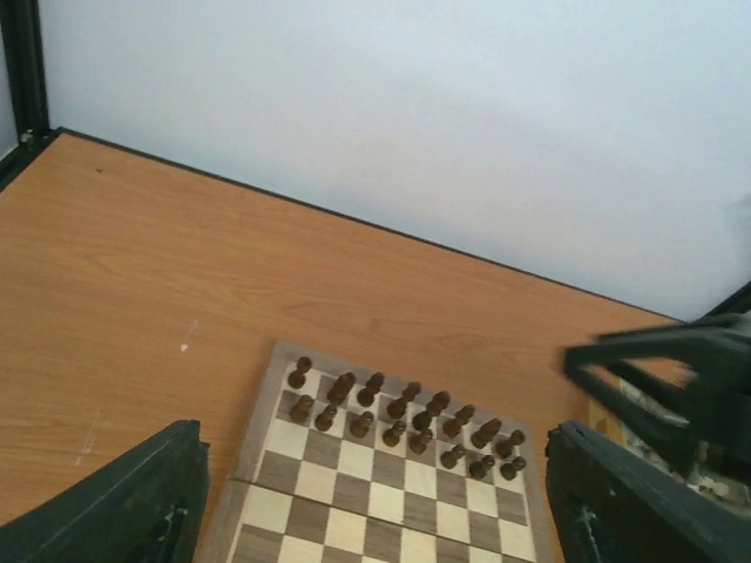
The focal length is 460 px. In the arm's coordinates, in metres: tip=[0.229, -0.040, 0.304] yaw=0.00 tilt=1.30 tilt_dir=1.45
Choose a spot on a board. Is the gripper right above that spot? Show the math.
Board: pixel (387, 487)
Going straight down, the gripper lands: below the picture
Offset right in the picture ≈ 0.120 m
Offset up in the picture ≈ 0.127 m
Picture right, in the arm's axes = (cos(yaw), sin(yaw)) = (cos(0.00), sin(0.00)) = (1.000, 0.000)
Picture up, in the arm's axes = (-sin(yaw), cos(yaw)) = (0.000, 1.000)
Move = offset right × picture right + offset up × picture up = 0.120 × (1.000, 0.000) + 0.127 × (0.000, 1.000) = (0.120, 0.127) m
New position = tip + move = (0.229, -0.040) + (0.120, 0.127) = (0.349, 0.087) m
Distance to move = √(0.120² + 0.127²) = 0.175 m
Lined up (within 0.02 m)? 0.175 ≥ 0.02, so no
